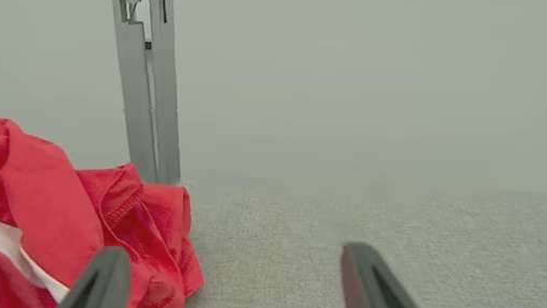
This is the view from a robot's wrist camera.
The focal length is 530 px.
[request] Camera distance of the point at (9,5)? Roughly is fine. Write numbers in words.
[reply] seventy centimetres
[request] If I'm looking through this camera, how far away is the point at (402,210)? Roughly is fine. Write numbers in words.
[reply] forty-five centimetres
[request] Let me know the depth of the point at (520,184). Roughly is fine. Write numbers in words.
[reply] eighty centimetres
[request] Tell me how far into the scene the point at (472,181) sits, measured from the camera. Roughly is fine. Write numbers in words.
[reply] eighty centimetres
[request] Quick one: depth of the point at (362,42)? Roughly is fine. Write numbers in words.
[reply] seventy-two centimetres
